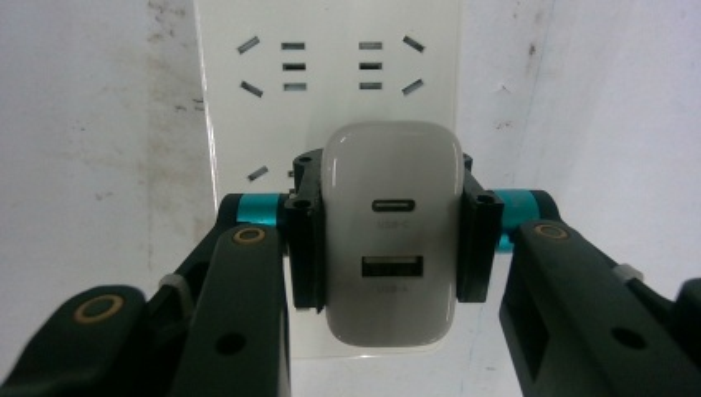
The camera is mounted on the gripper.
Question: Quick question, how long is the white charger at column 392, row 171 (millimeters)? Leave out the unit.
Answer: 58

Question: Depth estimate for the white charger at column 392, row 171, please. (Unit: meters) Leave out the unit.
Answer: 0.087

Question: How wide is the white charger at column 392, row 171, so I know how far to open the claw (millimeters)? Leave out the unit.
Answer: 32

